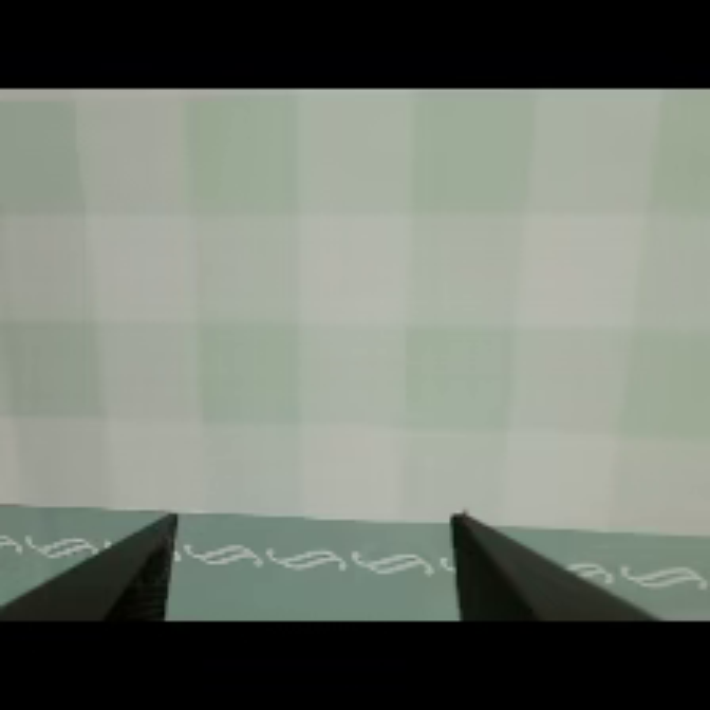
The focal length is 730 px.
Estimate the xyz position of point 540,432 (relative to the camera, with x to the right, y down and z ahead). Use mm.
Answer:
(89, 15, 280)

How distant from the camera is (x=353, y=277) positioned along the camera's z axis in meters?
0.271

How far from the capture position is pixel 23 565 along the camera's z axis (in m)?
0.326

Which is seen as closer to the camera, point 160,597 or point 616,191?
point 160,597

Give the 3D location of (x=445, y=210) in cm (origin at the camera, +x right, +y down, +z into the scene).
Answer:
(4.9, -6.6, 25.9)

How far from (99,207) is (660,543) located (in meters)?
0.254

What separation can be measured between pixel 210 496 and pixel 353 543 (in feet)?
0.207

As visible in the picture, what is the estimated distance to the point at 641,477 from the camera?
281 millimetres

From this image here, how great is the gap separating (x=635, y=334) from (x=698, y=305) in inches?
0.89

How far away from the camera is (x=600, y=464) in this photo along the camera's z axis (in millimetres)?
281

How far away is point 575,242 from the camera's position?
25.8 centimetres

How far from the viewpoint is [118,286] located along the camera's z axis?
0.282 meters

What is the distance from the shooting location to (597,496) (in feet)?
0.935

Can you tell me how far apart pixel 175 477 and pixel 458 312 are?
0.439ft

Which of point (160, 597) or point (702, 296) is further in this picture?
point (702, 296)

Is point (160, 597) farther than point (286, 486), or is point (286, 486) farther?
point (286, 486)

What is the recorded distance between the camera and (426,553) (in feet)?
0.990

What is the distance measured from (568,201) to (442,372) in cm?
7.5

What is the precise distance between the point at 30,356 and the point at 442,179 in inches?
6.92

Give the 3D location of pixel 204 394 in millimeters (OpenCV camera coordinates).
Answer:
(-42, 0, 292)

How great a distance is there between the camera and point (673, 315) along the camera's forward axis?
0.261 meters
